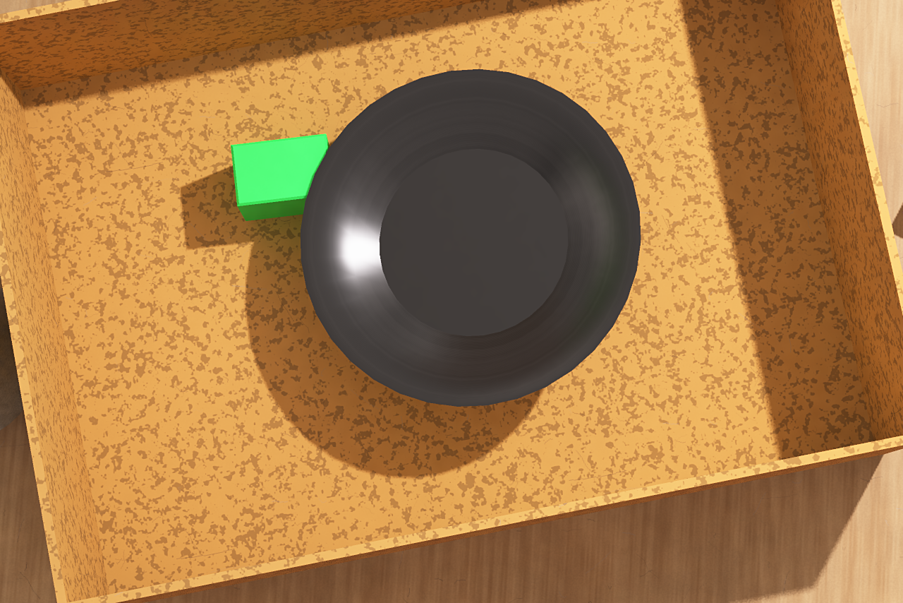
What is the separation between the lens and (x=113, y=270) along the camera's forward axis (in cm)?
104.0

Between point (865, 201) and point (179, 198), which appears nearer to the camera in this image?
point (865, 201)

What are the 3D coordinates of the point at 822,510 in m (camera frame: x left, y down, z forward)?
(-0.178, 0.100, 1.028)

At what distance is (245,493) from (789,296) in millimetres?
278

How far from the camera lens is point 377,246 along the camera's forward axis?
1.003 meters

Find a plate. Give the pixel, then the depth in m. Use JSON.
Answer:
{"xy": [470, 237], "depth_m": 0.998}

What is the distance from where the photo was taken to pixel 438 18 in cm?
105.6

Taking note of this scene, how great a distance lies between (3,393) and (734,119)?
14.70 inches

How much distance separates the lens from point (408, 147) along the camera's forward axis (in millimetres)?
1005

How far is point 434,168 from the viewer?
39.62 inches

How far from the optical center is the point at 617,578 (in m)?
1.024

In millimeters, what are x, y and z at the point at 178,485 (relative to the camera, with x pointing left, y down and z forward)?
(131, 88, 1027)

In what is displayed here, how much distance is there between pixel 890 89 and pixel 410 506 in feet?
1.022

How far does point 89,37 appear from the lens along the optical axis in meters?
0.986

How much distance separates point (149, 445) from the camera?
1.029m

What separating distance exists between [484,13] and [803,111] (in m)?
0.163

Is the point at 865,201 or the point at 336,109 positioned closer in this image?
the point at 865,201

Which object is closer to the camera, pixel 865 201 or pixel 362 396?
pixel 865 201
